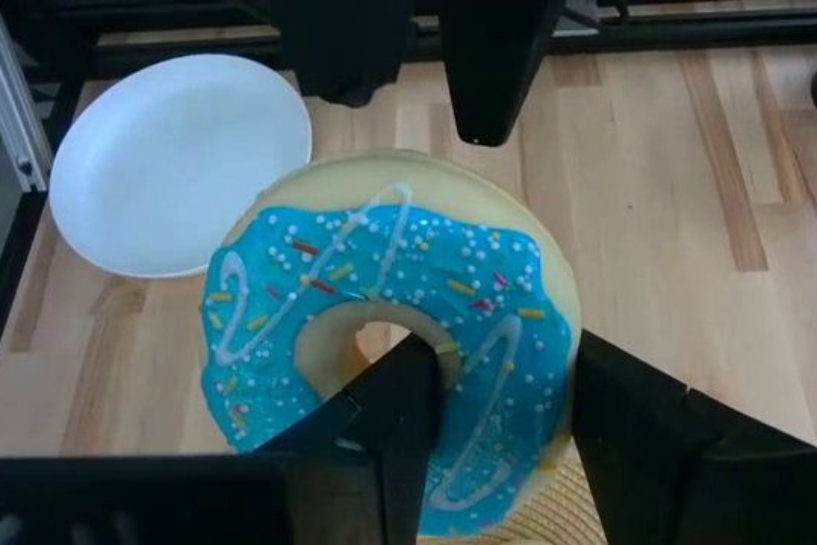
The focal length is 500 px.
Query: Should the TCP slide left or right to align with the blue-iced donut at (382, 239)?
Result: Left
Query: How far does the camera sit from the blue-iced donut at (382, 239)?
Result: 8.4 cm
Query: gripper cam: up or down to line up with the blue-iced donut at (382, 239)?
Result: Up
